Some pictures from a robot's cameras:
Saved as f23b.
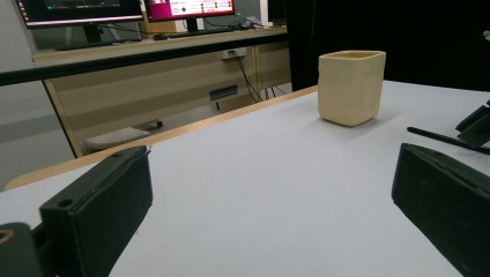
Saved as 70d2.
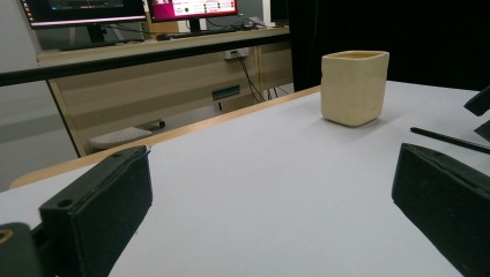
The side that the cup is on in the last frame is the right.
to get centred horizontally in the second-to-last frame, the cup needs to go left.
